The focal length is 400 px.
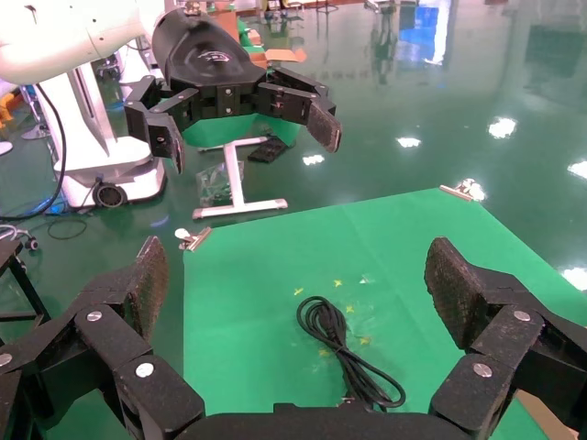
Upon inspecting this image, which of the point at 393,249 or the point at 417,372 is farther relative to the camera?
the point at 393,249

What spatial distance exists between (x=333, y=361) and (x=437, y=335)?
154mm

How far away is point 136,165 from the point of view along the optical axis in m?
2.338

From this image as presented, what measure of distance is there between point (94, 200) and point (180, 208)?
0.514m

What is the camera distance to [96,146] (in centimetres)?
223.8

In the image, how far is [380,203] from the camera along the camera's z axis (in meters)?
0.872

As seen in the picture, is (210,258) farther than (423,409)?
Yes

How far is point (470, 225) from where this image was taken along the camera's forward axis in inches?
31.12

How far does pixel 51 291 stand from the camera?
1.780 metres

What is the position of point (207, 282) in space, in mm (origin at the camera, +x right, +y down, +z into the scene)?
(-148, 108, 682)

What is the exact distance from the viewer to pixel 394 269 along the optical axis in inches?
27.26

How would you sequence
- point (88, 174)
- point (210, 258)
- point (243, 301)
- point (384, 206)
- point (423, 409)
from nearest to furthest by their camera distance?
1. point (423, 409)
2. point (243, 301)
3. point (210, 258)
4. point (384, 206)
5. point (88, 174)

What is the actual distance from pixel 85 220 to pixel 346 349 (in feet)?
7.154

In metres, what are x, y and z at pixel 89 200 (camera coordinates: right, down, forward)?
(-1.242, -0.120, 2.358)

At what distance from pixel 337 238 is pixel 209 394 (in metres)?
0.376

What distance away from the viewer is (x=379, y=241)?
0.756 metres

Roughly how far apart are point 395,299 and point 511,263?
224mm

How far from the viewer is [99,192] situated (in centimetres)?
229.6

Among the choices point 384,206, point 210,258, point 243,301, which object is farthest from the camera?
point 384,206

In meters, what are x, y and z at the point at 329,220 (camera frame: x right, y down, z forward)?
(0.073, 0.001, 0.821)

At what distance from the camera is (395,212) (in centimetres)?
83.7

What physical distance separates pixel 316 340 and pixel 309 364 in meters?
0.042

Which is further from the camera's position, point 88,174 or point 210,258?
point 88,174
